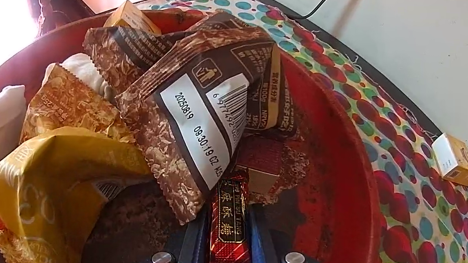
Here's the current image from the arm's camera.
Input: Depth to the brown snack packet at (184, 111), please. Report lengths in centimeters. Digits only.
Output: 10.3
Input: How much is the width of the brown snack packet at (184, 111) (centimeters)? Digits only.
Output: 5.4
